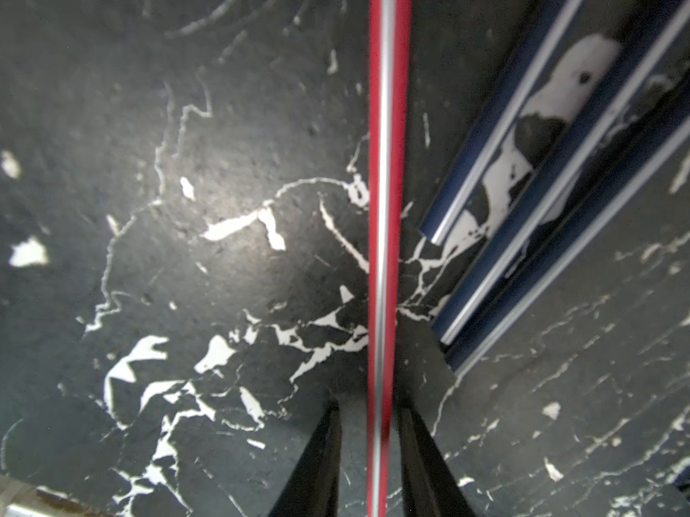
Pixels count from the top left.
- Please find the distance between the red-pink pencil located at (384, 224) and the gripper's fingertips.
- 66 mm
